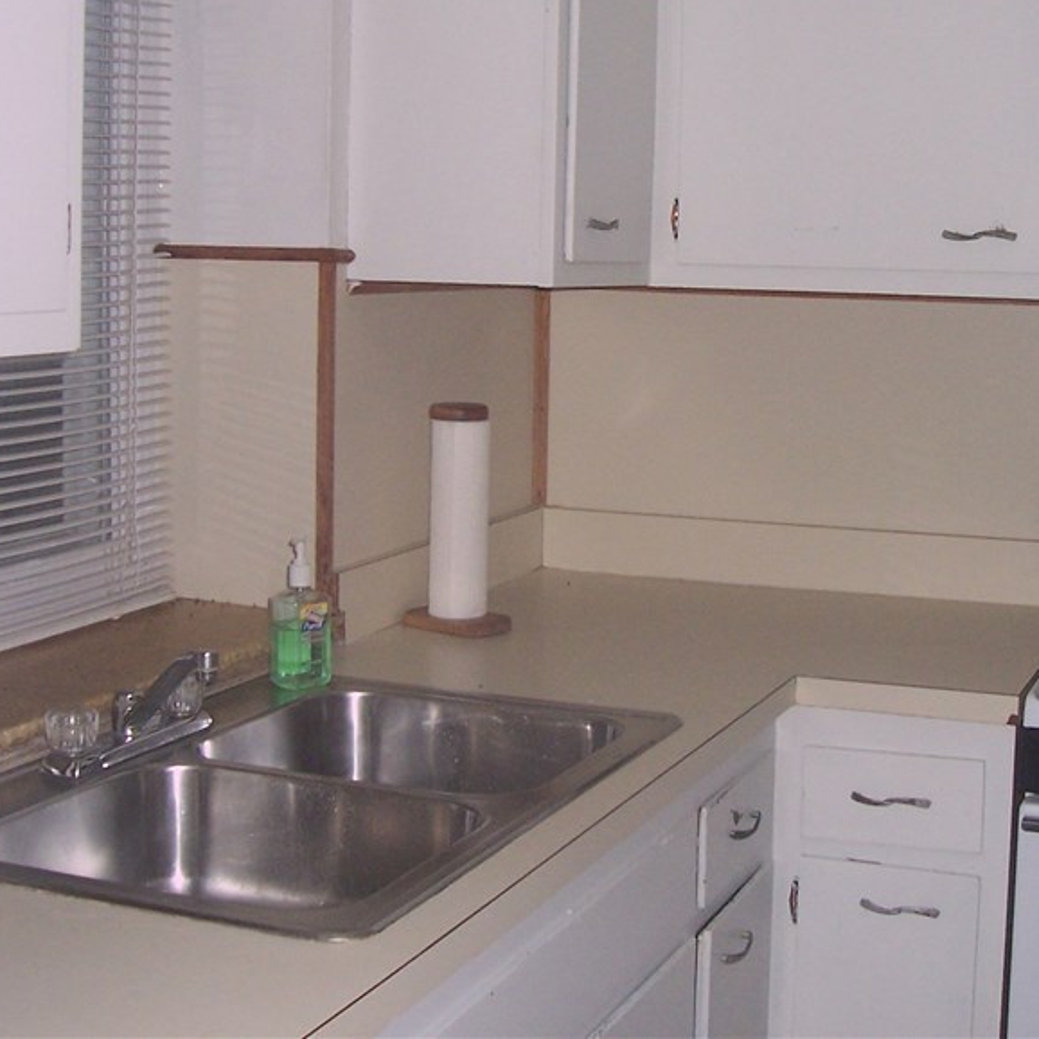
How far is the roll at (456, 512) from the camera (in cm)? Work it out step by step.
Edges: (460, 402), (459, 622)
Physical size ≈ 31.8 cm
Apparent size = √((460 − 459)² + (622 − 402)²) = 220 px
Focal length ≈ 1840 px
Depth = focal length × physical size / apparent size = 1840 × 31.8 / 220 = 266.0 cm
